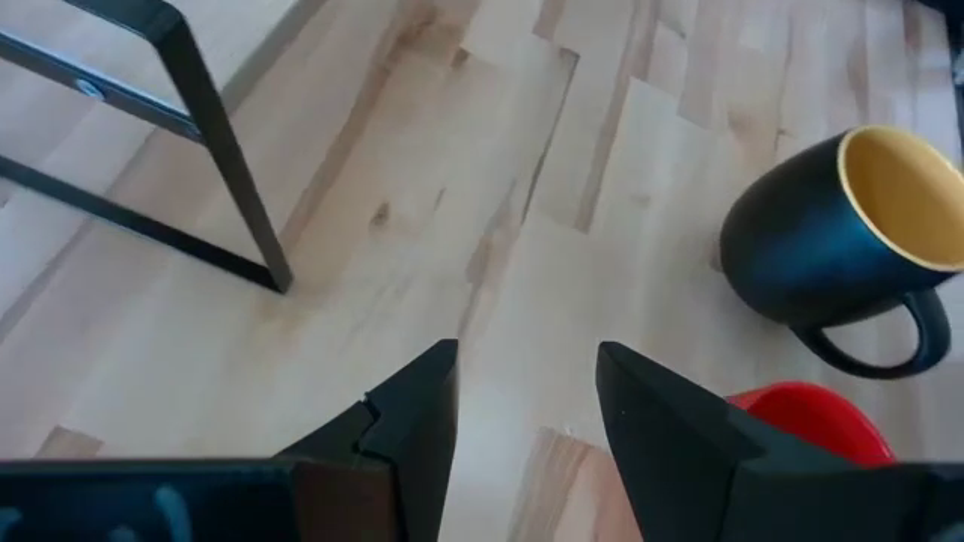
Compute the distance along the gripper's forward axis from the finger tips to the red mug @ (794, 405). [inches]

3.7 inches or so.

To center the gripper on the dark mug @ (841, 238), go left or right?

That's right.

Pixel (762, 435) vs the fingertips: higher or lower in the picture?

Pixel (762, 435) is lower in the picture.

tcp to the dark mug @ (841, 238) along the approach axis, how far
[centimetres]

14.0 centimetres.

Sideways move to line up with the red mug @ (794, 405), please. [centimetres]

Close to 13.2 centimetres to the right.

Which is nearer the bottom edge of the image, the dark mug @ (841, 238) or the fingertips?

The fingertips are closer to the bottom edge than the dark mug @ (841, 238).

